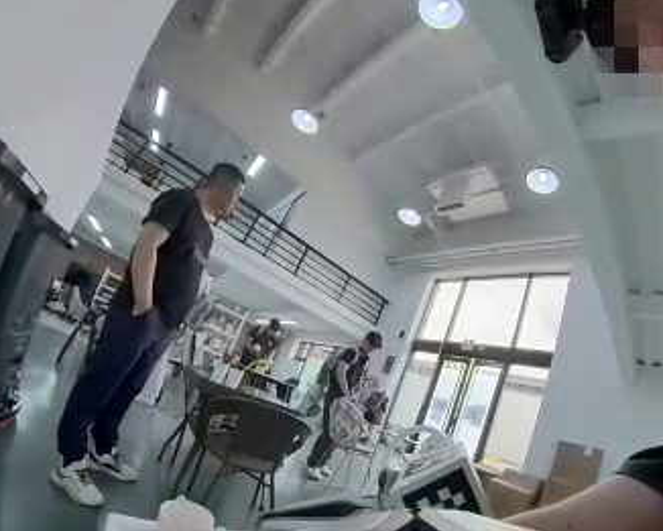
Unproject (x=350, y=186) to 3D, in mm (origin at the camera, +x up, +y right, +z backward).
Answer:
(1820, 406, -7303)

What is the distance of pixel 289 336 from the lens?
750.8 cm

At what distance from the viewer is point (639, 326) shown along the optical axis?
7.252 ft

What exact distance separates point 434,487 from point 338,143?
7.209 meters

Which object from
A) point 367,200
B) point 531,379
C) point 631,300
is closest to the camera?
point 631,300

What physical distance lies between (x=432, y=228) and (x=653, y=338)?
491.5 cm

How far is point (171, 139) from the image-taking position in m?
7.699

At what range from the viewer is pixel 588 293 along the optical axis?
12.579 feet

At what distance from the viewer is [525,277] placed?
5275 millimetres

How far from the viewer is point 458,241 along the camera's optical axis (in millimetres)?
6312

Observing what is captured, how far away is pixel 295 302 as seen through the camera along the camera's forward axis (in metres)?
6.157

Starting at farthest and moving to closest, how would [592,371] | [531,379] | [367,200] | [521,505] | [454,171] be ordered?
[367,200], [454,171], [531,379], [592,371], [521,505]

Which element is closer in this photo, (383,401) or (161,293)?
(161,293)

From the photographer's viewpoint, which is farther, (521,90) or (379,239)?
(379,239)

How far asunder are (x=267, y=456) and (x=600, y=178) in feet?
7.581

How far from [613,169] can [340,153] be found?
20.018 ft

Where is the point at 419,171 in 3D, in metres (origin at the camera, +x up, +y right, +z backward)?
(1.977, 1.727, -6.302)

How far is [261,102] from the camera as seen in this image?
257.34 inches

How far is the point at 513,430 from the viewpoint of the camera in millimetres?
3794

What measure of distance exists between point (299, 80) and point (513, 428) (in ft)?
24.429

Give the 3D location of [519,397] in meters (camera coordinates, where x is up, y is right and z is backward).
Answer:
(-2.062, 3.046, -4.060)

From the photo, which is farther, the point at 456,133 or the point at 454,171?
the point at 454,171

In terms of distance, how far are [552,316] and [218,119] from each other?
292.08 inches
